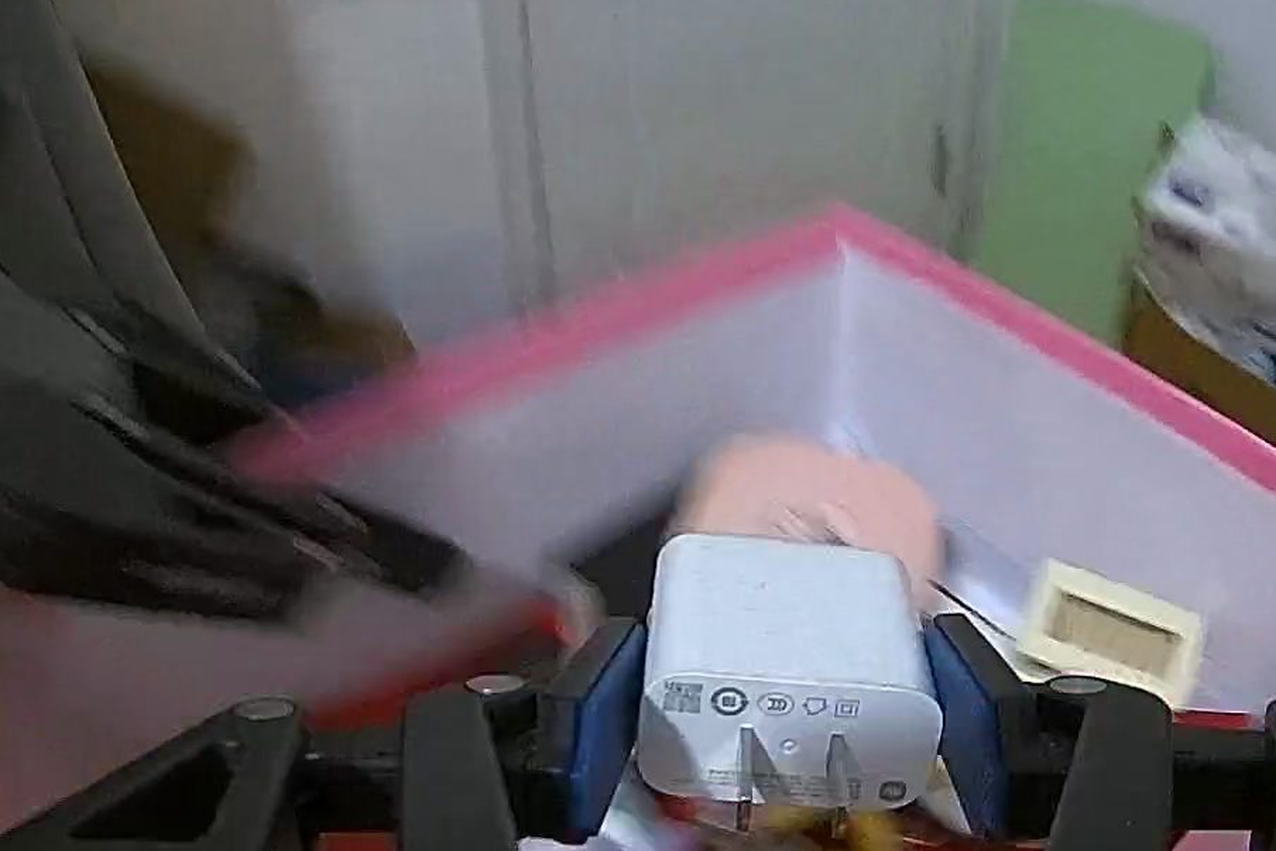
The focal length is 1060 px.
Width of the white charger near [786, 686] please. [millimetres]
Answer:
33 mm
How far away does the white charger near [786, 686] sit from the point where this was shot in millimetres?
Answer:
118 mm
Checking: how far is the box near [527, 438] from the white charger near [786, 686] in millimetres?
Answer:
188 mm
